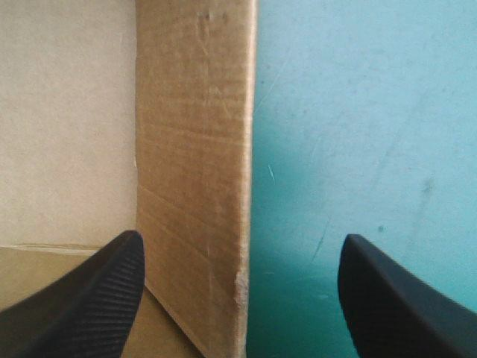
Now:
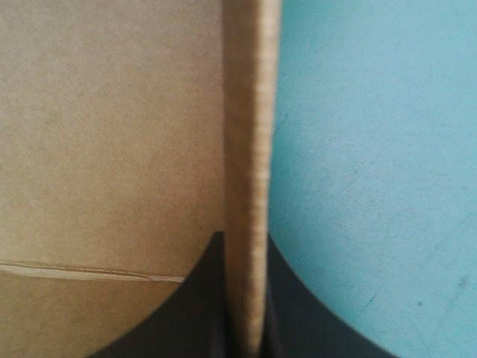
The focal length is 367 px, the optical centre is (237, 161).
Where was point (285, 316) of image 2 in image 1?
on the gripper
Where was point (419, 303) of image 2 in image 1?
[380, 228]
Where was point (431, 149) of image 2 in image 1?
[357, 17]
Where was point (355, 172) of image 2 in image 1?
[261, 82]
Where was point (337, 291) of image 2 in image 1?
[278, 245]
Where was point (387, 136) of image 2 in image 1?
[294, 15]
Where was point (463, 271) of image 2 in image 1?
[427, 173]
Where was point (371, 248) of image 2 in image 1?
[307, 179]
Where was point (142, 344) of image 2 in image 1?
on the gripper
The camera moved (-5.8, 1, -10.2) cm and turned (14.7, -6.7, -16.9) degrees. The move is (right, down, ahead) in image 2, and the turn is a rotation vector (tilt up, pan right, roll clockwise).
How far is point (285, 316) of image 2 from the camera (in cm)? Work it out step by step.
Same point in image 1: it moves with the camera, so can't triangulate
Depth by eye ≈ 7.3 cm
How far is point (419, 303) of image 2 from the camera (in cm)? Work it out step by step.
Same point in image 1: (380, 228)
Lens distortion: small
Corrected for the turn = (380, 228) rotated by (-14.7, 6.7, 16.9) degrees = (404, 392)
Disparity in y = 392 - 303 = 89 px
Pixels from centre = 392 - 161 = 231 px
Depth = (focal length · move down - pixels from centre · move ahead) / disparity = (367 · 1 - 231 · (-10.2)) / 89 = (367 - (-2356.2)) / 89 = 2723.2 / 89 = 30.6 cm
